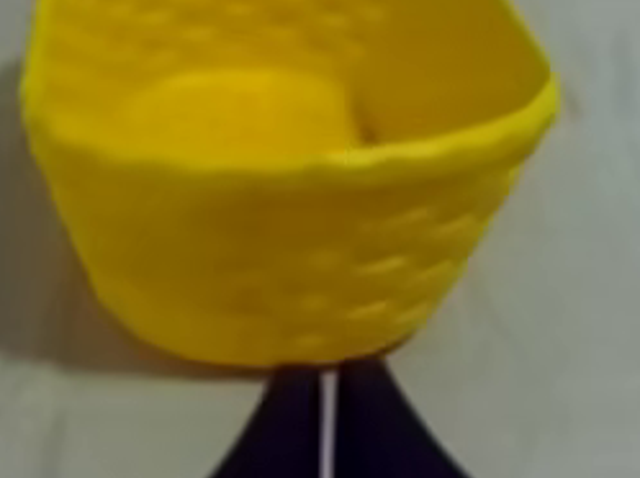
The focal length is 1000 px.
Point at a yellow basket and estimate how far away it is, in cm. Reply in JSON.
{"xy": [289, 83], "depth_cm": 52.9}
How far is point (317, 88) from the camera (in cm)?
52.6
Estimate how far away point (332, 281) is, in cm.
34.0
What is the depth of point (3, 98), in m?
0.512
